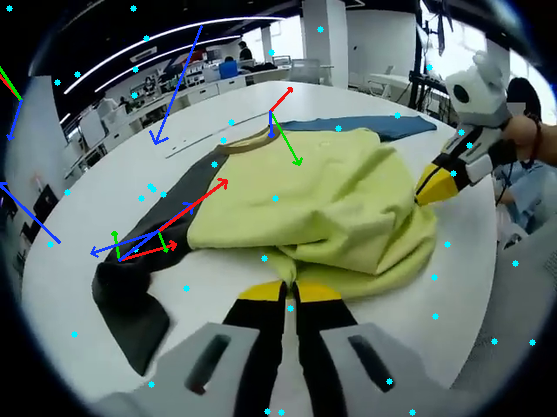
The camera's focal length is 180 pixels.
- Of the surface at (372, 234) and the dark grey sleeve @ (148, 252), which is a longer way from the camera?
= dark grey sleeve @ (148, 252)
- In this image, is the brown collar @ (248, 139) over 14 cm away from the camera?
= yes
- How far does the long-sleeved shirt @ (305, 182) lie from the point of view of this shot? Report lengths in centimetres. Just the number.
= 21.8
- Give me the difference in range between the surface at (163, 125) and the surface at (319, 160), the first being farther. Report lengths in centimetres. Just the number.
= 34.0
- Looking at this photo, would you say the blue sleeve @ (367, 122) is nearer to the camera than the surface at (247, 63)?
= yes
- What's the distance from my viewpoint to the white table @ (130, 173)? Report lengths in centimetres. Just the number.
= 33.2
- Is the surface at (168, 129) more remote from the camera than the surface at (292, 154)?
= yes
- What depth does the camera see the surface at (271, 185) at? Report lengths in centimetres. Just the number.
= 22.4
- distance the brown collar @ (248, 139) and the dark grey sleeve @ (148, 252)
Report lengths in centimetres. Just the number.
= 26.5
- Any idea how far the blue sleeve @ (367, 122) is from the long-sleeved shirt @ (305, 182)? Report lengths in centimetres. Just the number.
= 26.8
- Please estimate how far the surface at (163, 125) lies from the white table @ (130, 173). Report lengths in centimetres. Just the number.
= 38.6
